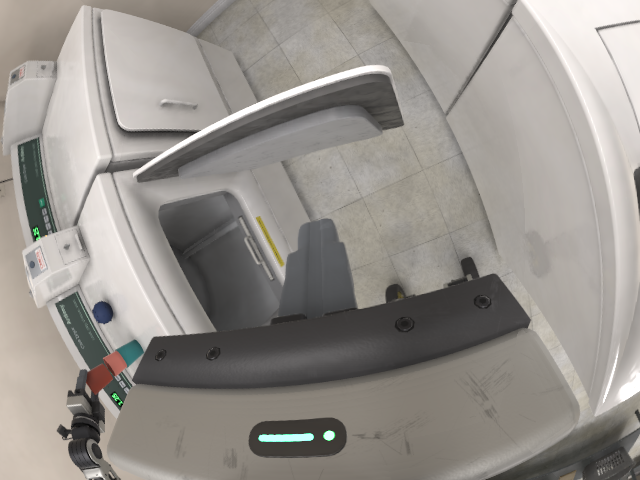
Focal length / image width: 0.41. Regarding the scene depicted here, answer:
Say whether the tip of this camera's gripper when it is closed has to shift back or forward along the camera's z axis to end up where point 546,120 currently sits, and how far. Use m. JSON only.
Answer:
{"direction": "forward", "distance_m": 0.082}

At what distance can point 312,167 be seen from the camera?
121.8 cm

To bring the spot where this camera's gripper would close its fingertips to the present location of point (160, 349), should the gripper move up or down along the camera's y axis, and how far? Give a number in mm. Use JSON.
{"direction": "down", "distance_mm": 37}

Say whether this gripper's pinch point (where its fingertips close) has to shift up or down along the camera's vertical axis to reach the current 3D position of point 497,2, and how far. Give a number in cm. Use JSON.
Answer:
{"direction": "up", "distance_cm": 29.7}

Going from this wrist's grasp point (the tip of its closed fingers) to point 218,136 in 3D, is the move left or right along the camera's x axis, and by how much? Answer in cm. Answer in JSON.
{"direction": "left", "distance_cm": 16.2}

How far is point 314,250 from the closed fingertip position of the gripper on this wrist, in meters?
0.03

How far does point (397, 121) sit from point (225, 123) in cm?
42.6

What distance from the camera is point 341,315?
0.07m

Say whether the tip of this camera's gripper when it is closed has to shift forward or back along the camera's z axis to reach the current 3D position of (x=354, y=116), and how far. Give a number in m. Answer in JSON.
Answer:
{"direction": "forward", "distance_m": 0.222}

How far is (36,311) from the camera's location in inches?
24.06

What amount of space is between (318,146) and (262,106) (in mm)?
322

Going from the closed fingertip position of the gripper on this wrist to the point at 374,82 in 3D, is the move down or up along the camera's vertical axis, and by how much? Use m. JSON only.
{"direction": "up", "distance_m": 0.193}

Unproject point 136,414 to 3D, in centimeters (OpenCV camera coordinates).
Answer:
(-4.8, 4.6, 4.6)

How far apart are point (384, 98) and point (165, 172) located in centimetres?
48.2

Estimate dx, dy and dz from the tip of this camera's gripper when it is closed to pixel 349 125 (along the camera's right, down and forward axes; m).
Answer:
(0.053, -0.201, 0.281)

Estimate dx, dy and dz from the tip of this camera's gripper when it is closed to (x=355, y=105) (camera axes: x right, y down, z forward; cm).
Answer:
(5.6, -21.0, 22.2)

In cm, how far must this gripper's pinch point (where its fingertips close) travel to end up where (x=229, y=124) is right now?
30.7

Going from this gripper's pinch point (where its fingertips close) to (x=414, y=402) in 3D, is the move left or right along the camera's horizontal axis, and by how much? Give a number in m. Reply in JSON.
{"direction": "right", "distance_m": 0.017}

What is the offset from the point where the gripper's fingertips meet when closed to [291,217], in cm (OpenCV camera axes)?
(-12.3, -9.4, 96.6)

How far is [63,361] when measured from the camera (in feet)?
2.12
